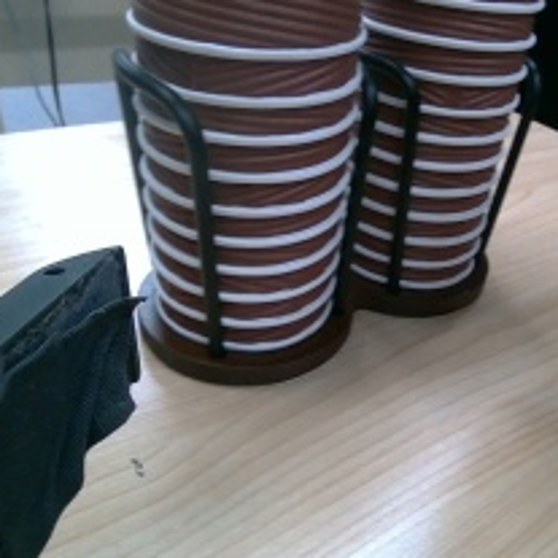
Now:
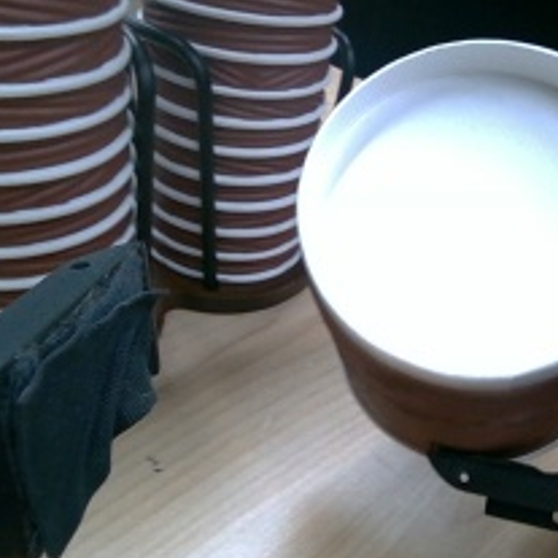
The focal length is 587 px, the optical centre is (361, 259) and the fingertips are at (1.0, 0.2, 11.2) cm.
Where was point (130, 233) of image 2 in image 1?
[338, 236]
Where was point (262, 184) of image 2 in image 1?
[451, 197]
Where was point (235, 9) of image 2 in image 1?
[448, 36]
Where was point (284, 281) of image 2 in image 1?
[459, 290]
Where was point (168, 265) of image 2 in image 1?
[355, 270]
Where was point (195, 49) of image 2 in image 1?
[409, 73]
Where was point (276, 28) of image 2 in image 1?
[479, 52]
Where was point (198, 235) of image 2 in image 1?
[388, 243]
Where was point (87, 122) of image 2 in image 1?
[328, 132]
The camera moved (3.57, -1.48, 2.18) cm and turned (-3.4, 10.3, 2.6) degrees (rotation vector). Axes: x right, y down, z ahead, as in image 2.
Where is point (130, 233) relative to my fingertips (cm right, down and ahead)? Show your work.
Same point in image 1: (338, 236)
Lens distortion: small
Corrected for the turn = (338, 236) rotated by (3.4, -10.3, -2.6) degrees = (228, 203)
Parallax in x = 228 − 130 = 98 px
Pixels from centre = 228 − 361 = -133 px
Depth = (focal length × move right − pixels from centre × move ahead) / parallax = (587 × 3.57 − (-133) × 2.18) / 98 = (2095.59 − (-289.94)) / 98 = 2385.53 / 98 = 24.3 cm
Right of the camera = (x − centre x) × depth / focal length = (130 − 361) × 24.3 / 587 = -9.6 cm
Down from the camera = (y − centre y) × depth / focal length = (233 − 259) × 24.3 / 587 = -1.1 cm
From the fingertips = (right, down, depth) − fingertips = (-9.6, -1.1, 24.3) − (1.0, 0.2, 11.2) = (-10.6, -1.3, 13.1) cm
Would closing now pinch that exact spot? no
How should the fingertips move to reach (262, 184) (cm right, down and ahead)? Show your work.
Same point in image 1: (451, 197)
Lens distortion: small
Corrected for the turn = (451, 197) rotated by (3.4, -10.3, -2.6) degrees = (341, 161)
Parallax in x = 341 − 262 = 79 px
Pixels from centre = 341 − 361 = -20 px
Depth = (focal length × move right − pixels from centre × move ahead) / parallax = (587 × 3.57 − (-20) × 2.18) / 79 = (2095.59 − (-43.6)) / 79 = 2139.19 / 79 = 27.1 cm
Right of the camera = (x − centre x) × depth / focal length = (262 − 361) × 27.1 / 587 = -4.6 cm
Down from the camera = (y − centre y) × depth / focal length = (184 − 259) × 27.1 / 587 = -3.5 cm
From the fingertips = (right, down, depth) − fingertips = (-4.6, -3.5, 27.1) − (1.0, 0.2, 11.2) = (-5.6, -3.7, 15.9) cm
Would closing now pinch that exact spot? no
